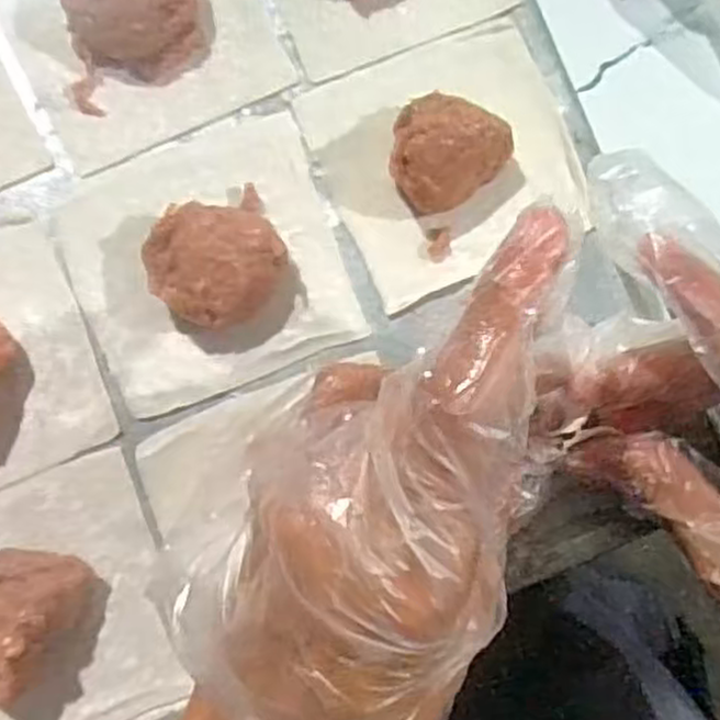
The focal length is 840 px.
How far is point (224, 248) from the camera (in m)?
0.244
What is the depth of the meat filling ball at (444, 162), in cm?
26.3
